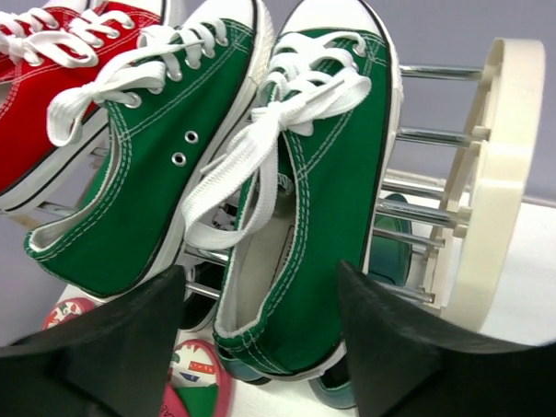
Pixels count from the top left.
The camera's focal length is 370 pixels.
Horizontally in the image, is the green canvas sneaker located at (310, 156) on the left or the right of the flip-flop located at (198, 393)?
Right
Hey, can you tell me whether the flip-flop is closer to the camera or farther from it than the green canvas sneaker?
Farther
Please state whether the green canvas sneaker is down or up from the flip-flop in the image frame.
Up
